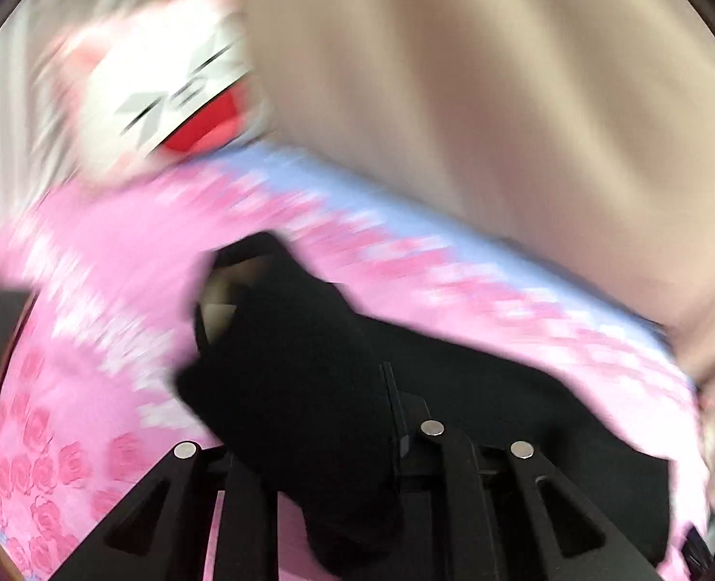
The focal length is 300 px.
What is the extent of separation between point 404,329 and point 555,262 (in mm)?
354

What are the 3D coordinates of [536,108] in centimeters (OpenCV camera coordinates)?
(21.1, -21.5, 25.4)

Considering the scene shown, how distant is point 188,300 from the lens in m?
0.238

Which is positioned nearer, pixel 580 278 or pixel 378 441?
pixel 378 441

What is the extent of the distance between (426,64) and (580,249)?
35.0 cm

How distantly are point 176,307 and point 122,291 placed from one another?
0.218 ft

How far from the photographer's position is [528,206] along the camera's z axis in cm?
36.4

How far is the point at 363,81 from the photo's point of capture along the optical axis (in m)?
0.346

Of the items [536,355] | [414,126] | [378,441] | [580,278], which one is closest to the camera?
[378,441]

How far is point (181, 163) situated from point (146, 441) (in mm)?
463

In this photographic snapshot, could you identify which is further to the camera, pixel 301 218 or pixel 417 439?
pixel 301 218

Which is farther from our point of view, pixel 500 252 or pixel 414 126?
pixel 500 252

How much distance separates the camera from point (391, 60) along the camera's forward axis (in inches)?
12.24

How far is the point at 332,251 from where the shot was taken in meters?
0.345

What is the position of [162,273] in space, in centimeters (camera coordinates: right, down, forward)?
(-19.4, -1.8, 25.0)

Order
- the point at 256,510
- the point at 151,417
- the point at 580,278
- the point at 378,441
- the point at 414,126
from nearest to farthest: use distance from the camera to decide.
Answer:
1. the point at 256,510
2. the point at 378,441
3. the point at 151,417
4. the point at 414,126
5. the point at 580,278

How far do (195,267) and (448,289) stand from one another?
285mm

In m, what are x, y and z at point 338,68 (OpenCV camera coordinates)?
(-0.026, -0.323, 0.344)

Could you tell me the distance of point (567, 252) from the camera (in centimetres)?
38.8

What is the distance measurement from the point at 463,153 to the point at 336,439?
405mm

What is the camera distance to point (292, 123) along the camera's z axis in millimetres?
456

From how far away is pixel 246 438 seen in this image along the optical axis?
0.067m

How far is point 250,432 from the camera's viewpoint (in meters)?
0.068
